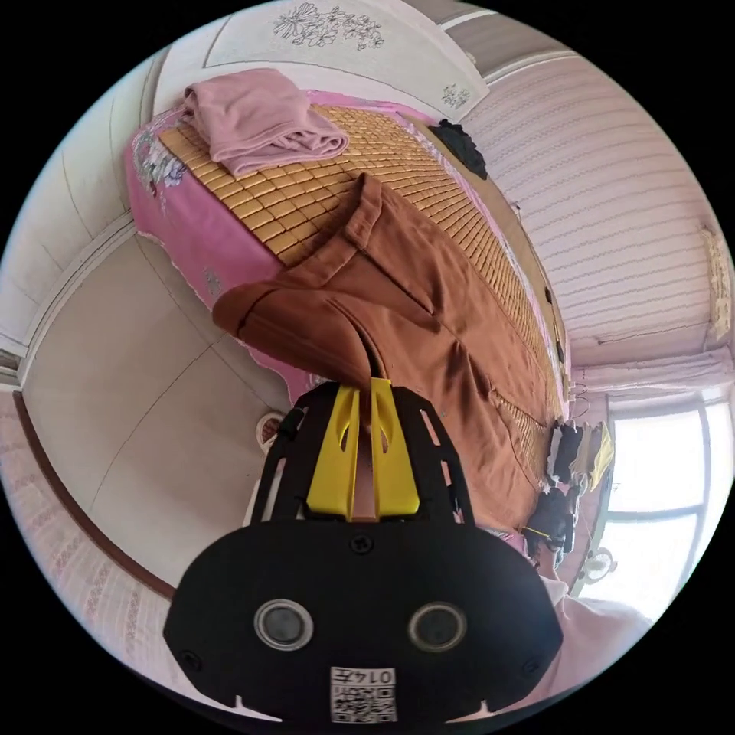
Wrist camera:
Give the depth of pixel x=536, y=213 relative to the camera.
around 117.7 centimetres

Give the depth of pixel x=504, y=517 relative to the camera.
around 52.1 centimetres

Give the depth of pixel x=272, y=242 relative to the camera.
around 22.3 centimetres

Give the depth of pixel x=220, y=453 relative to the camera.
around 58.3 centimetres

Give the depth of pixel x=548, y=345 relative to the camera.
around 100.1 centimetres

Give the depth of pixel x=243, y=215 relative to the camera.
around 20.2 centimetres

